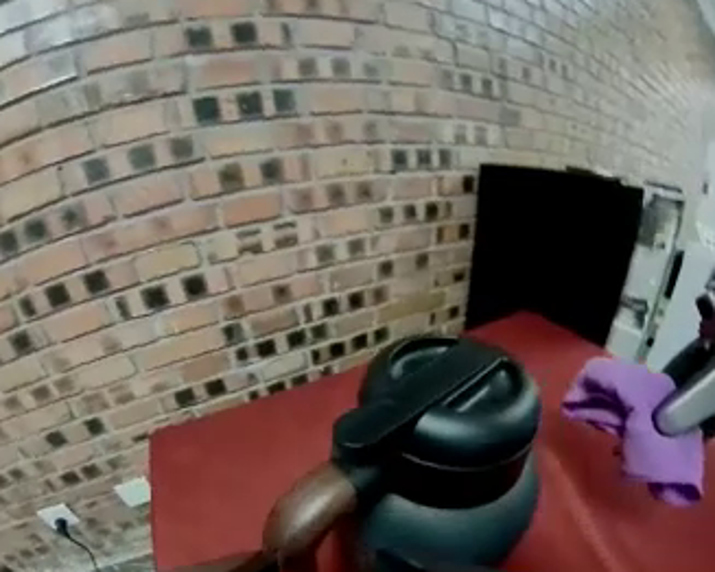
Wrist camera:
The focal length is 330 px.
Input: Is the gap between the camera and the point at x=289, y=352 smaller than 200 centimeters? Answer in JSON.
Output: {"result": true}
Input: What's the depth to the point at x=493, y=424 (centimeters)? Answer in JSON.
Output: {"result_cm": 13.2}
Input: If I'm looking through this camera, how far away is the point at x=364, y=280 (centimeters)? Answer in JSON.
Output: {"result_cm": 79.0}
